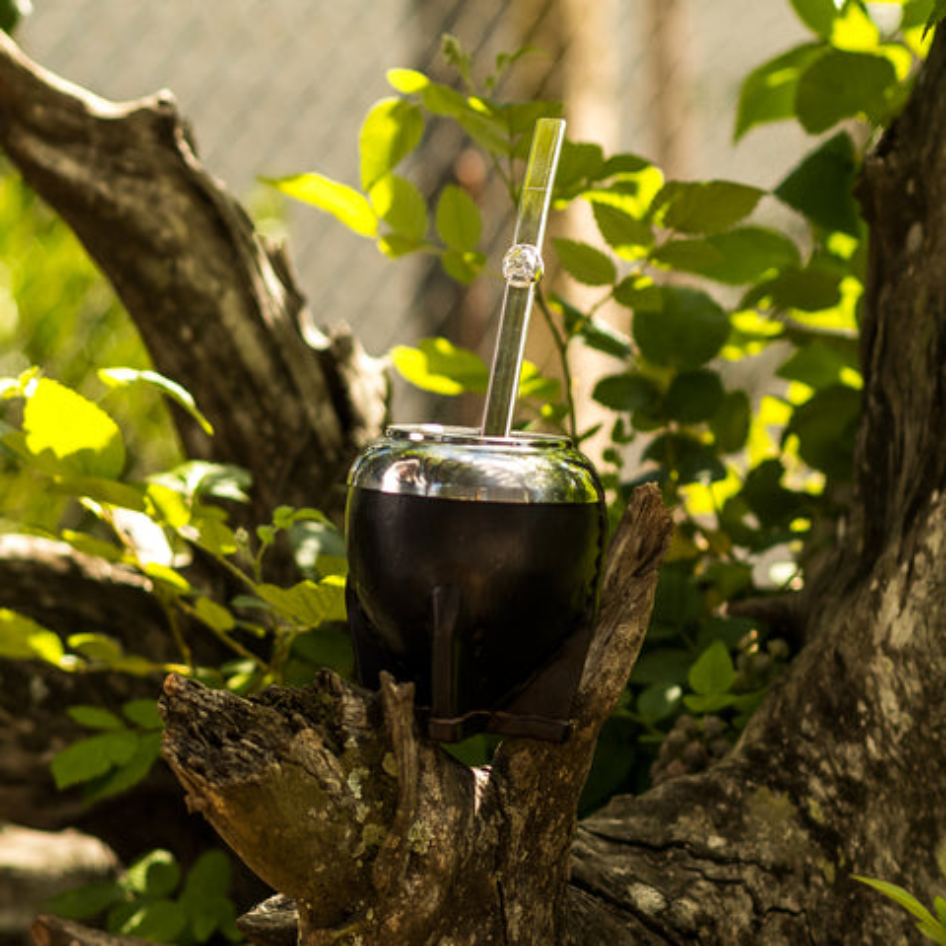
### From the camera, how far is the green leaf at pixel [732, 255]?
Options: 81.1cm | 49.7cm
81.1cm

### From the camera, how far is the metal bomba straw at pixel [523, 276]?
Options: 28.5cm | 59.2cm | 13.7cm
59.2cm

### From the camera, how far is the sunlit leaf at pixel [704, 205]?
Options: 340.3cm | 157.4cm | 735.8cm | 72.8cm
72.8cm

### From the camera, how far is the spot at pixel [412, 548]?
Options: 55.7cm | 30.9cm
55.7cm

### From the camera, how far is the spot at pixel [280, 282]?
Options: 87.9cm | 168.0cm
87.9cm

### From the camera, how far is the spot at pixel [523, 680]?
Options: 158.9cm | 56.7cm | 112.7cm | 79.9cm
56.7cm

